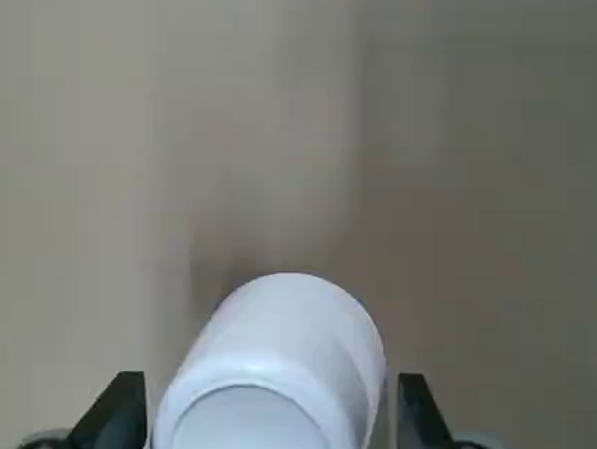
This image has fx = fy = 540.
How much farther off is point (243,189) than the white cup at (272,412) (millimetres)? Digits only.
88

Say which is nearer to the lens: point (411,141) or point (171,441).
point (171,441)

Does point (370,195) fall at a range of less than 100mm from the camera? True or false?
false

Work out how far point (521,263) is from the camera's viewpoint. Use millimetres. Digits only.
207

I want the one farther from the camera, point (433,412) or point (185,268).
point (185,268)

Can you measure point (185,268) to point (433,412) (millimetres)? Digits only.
129

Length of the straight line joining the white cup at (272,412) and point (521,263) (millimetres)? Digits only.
124

